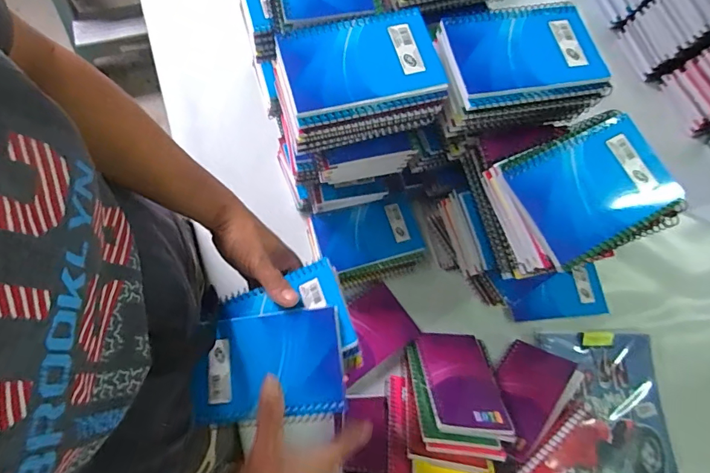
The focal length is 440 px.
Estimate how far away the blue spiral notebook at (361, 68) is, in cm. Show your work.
Endpoints: (285, 83), (436, 51)
Physical size ≈ 13.1 cm
Apparent size = √((436 − 285)² + (83 − 51)²) = 154 px
Depth = focal length × physical size ÷ apparent size = 440 × 13.1 ÷ 154 = 37.4 cm
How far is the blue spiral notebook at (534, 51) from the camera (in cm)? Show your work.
Endpoints: (447, 68), (596, 45)
Physical size ≈ 13.2 cm
Apparent size = √((596 − 447)² + (68 − 45)²) = 151 px
Depth = focal length × physical size ÷ apparent size = 440 × 13.2 ÷ 151 = 38.5 cm
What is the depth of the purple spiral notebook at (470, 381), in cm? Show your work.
Endpoints: (420, 335), (512, 441)
Physical size ≈ 16.4 cm
Apparent size = √((512 − 420)² + (441 − 335)²) = 140 px
Depth = focal length × physical size ÷ apparent size = 440 × 16.4 ÷ 140 = 51.5 cm
